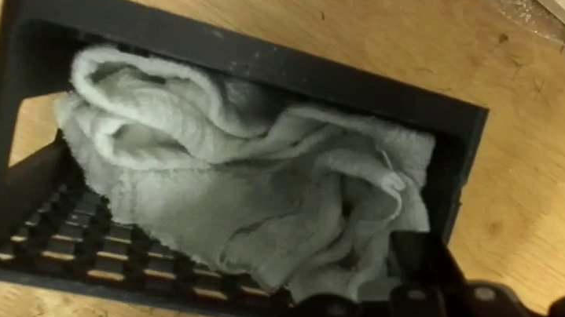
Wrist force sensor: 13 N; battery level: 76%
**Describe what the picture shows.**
A crumpled whitish cloth lies in a black plastic basket with a grid of holes, on a light wooden surface, with dark gripper parts at the lower right edge.

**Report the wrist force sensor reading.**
The wrist force sensor reads 13 N.

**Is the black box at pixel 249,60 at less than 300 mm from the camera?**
yes

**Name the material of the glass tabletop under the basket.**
It looks like wood, not glass.

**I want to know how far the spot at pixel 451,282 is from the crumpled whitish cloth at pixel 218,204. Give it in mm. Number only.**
89

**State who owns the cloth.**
Can't tell from the photo.

